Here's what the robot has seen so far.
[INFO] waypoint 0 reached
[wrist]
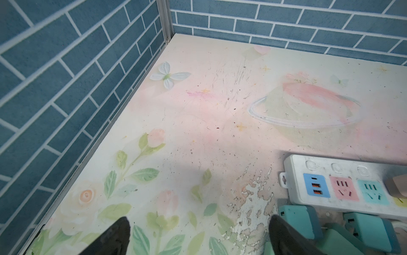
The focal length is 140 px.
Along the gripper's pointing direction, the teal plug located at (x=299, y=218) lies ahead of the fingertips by 80 millimetres.
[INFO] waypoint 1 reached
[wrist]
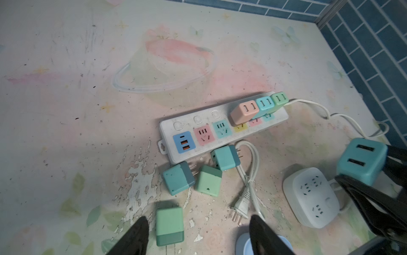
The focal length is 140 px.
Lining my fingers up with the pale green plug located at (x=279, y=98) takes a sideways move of 175 millimetres to the right.
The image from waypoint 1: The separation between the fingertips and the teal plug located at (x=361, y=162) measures 178 millimetres.
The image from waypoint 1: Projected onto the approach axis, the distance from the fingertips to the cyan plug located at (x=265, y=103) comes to 221 millimetres.
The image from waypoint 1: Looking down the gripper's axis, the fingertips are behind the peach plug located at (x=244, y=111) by 193 millimetres.
